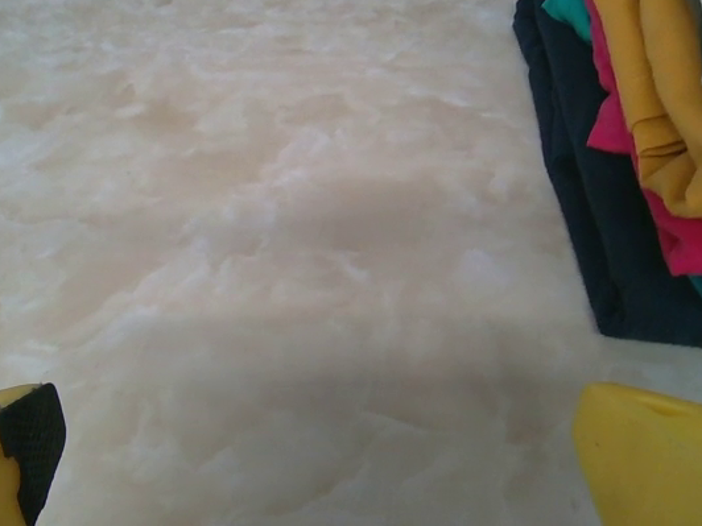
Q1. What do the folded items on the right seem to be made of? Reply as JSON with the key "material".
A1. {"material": "fabric"}

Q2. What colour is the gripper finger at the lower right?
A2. The gripper finger at the lower right is yellow.

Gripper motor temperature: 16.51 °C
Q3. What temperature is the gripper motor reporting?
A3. The gripper motor is reporting 16.51 °C.

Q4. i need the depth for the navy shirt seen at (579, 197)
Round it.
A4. 21 cm

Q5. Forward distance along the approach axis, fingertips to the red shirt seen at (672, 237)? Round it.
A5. 7 cm

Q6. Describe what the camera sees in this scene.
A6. A pale, marble-patterned surface fills most of the view, with a stack of folded, colourful cloth items at the upper right. The tips of the gripper's two fingers show at the lower left and lower right corners.

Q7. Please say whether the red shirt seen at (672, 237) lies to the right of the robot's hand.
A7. Yes

